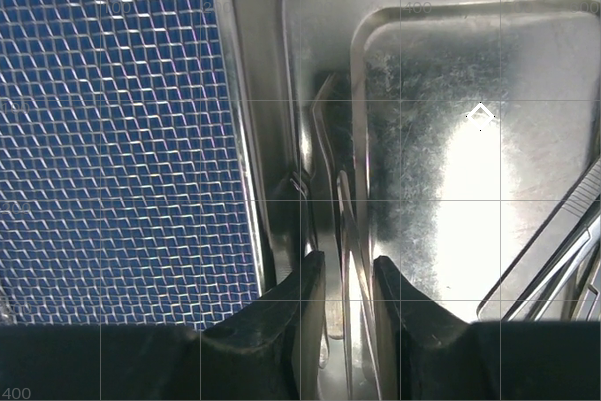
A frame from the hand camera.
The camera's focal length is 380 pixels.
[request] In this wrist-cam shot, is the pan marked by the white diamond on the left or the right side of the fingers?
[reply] Right.
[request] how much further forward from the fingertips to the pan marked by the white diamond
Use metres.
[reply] 0.040 m.
